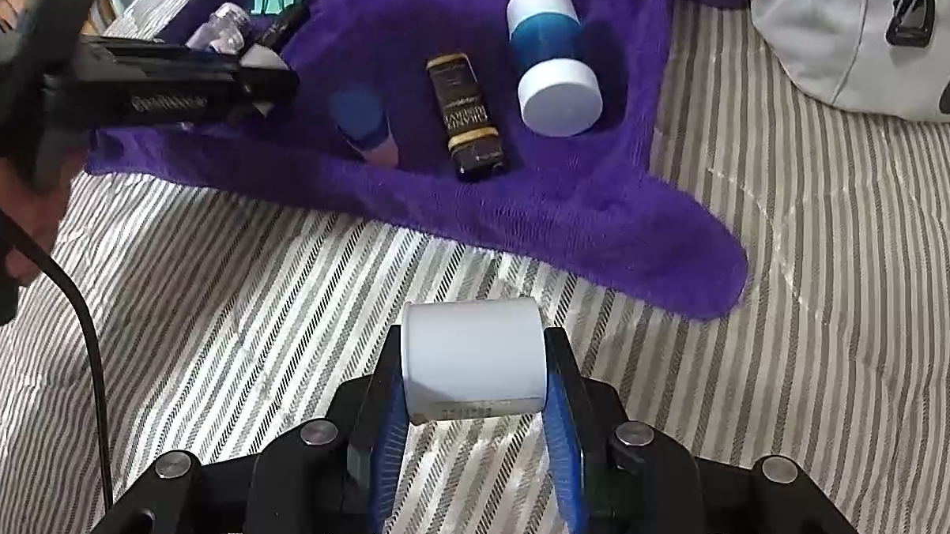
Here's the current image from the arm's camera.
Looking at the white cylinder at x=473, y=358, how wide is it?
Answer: 3.1 cm.
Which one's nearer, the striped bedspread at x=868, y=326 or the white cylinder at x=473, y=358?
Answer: The white cylinder.
